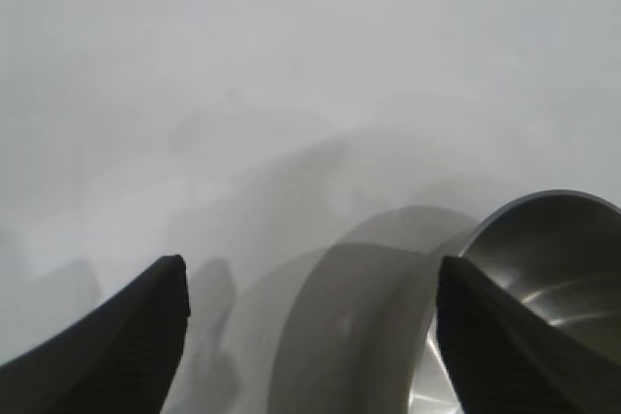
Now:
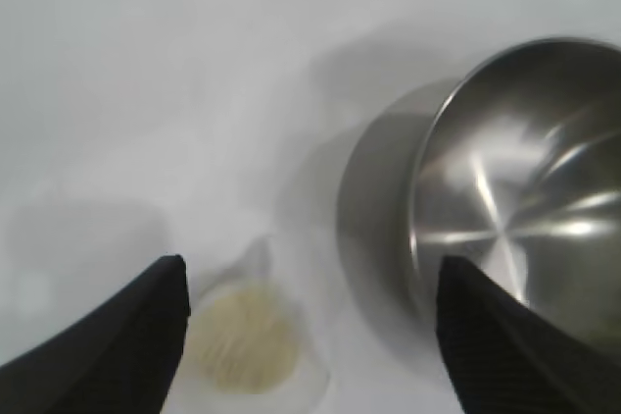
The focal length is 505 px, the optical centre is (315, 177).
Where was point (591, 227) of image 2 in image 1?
hidden
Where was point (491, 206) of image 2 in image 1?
hidden
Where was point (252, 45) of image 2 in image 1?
[198, 138]
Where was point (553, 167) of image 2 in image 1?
hidden
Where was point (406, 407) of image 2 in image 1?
out of view
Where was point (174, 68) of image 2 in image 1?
[91, 153]
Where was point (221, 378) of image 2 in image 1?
out of view
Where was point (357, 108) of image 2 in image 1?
[314, 229]
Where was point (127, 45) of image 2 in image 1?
[30, 115]
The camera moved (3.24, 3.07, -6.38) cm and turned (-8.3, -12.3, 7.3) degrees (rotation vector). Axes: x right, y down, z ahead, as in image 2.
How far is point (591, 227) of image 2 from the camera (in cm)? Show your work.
In image 1: hidden, so can't triangulate
Depth by eye: about 34.2 cm
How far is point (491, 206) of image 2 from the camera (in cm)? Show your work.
In image 1: hidden, so can't triangulate
Depth by eye: about 34.4 cm
